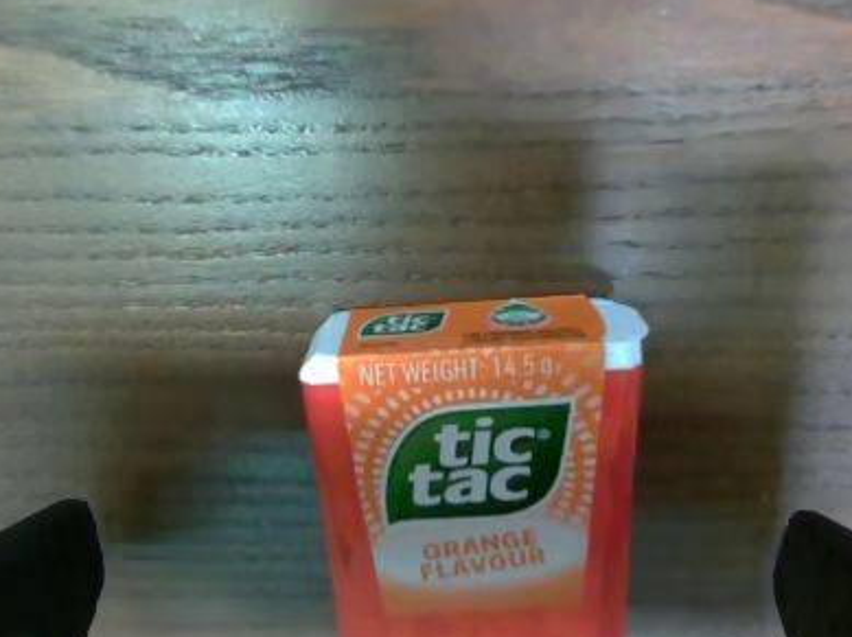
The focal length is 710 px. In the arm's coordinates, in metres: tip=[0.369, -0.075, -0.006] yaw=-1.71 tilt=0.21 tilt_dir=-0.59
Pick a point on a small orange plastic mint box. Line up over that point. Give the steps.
Small orange plastic mint box: pixel (471, 487)
Spot straight below the gripper: (424, 553)
Offset right in the image ≈ 0.006 m
Offset up in the image ≈ 0.017 m
Image right, in the arm's axes = (cos(yaw), sin(yaw)) = (cos(-1.71), sin(-1.71)) = (-0.139, -0.990)
Image up, in the arm's axes = (-sin(yaw), cos(yaw)) = (0.990, -0.139)
Move = offset right · image right + offset up · image up = 0.006 · (-0.139, -0.990) + 0.017 · (0.990, -0.139) = (0.016, -0.008) m
Target = tip + move = (0.369, -0.075) + (0.016, -0.008) = (0.385, -0.083) m
Distance to move = √(0.016² + (-0.008)²) = 0.018 m
Lined up before moving (within 0.02 m)? 0.018 < 0.02, so yes
